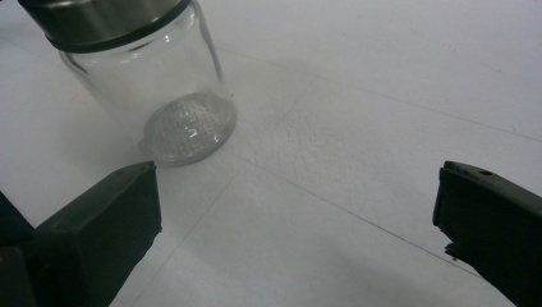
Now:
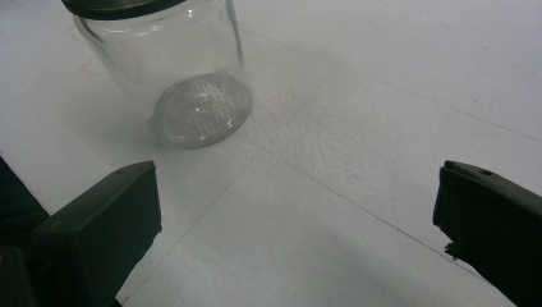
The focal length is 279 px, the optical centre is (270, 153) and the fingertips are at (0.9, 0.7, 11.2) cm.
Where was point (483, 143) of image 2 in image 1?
[457, 139]
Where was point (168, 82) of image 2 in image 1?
[155, 105]
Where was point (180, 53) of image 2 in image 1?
[162, 76]
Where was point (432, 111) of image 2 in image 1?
[407, 112]
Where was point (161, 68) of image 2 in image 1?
[146, 92]
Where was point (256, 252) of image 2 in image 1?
[245, 261]
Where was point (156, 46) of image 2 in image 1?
[139, 72]
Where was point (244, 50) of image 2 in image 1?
[223, 68]
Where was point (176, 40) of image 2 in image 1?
[157, 65]
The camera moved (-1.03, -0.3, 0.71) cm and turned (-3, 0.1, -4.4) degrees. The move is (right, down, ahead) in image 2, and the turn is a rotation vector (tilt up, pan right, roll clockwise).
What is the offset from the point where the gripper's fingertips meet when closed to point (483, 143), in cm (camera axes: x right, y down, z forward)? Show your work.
In image 1: (457, 139)
Lens distortion: small
With the camera's turn undone = (457, 139) rotated by (3, -0.1, 4.4) degrees = (458, 139)
Parallax in x = 458 − 483 = -25 px
Pixels from centre = 458 − 270 = 188 px
Depth = (focal length × move right − pixels from centre × move ahead) ÷ parallax = (279 × (-1.03) − 188 × 0.71) ÷ (-25) = (-287.37 − 133.48) ÷ (-25) = -420.85 ÷ (-25) = 16.8 cm
Right of the camera ≈ 13.0 cm
Down from the camera ≈ -0.6 cm
From the fingertips = (right, down, depth) − fingertips = (13.0, -0.6, 16.8) − (0.9, 0.7, 11.2) = (12.1, -1.3, 5.6) cm
Between the fingers? no
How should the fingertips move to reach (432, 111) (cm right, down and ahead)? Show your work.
In image 1: (407, 112)
Lens distortion: small
With the camera's turn undone = (407, 112) rotated by (3, -0.1, 4.4) degrees = (411, 108)
Parallax in x = 411 − 432 = -21 px
Pixels from centre = 411 − 270 = 141 px
Depth = (focal length × move right − pixels from centre × move ahead) ÷ parallax = (279 × (-1.03) − 141 × 0.71) ÷ (-21) = (-287.37 − 100.11) ÷ (-21) = -387.48 ÷ (-21) = 18.5 cm
Right of the camera = (x − centre x) × depth ÷ focal length = (432 − 270) × 18.5 ÷ 279 = 10.7 cm
Down from the camera = (y − centre y) × depth ÷ focal length = (111 − 153) × 18.5 ÷ 279 = -2.8 cm
From the fingertips = (right, down, depth) − fingertips = (10.7, -2.8, 18.5) − (0.9, 0.7, 11.2) = (9.8, -3.5, 7.3) cm
Between the fingers? no
